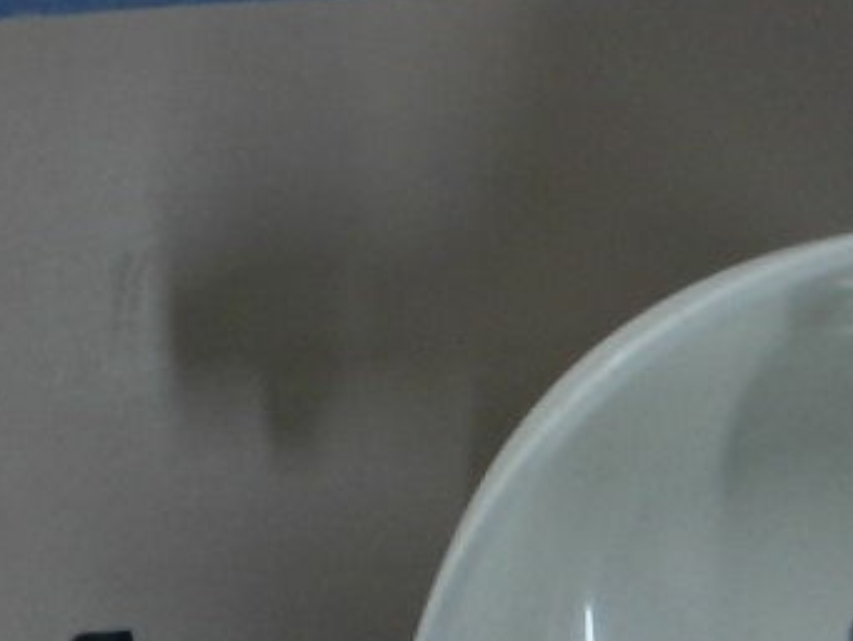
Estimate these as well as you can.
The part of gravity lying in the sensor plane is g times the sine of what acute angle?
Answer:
11°
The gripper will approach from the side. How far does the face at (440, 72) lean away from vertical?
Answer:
90°
